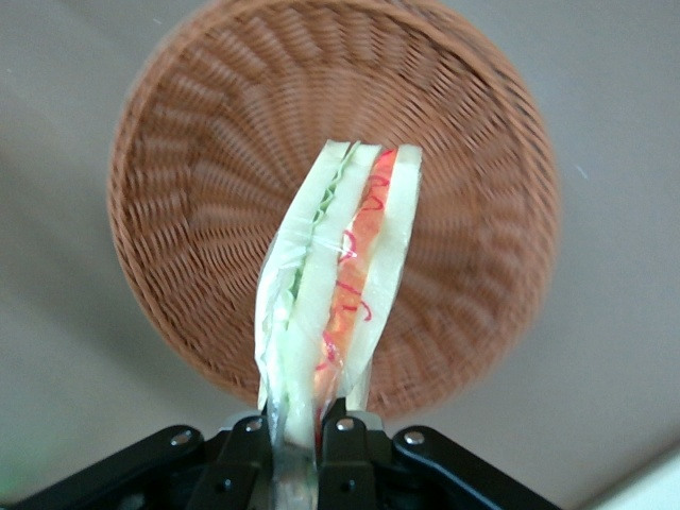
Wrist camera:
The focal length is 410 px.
<question>Relative to the camera, is the sandwich at (338,289) nearer than the spot at (169,193)?</question>
<answer>yes</answer>
<question>Estimate the true distance between the basket at (203,233) and the spot at (51,277). (in centimetres)</question>
<answer>16.6cm</answer>
<question>How much distance separates the camera from the basket at (203,233)? (in centimetres)</question>
<answer>That's 32.1cm.</answer>
<question>What's the distance from my viewpoint to the spot at (458,380)? (in centimetres)</question>
<answer>I'd say 28.1cm.</answer>
<question>When you look at this picture and think about how far things are from the camera, which would you say is nearer, the spot at (51,277) or the spot at (147,479)?</question>
<answer>The spot at (147,479) is in front.</answer>
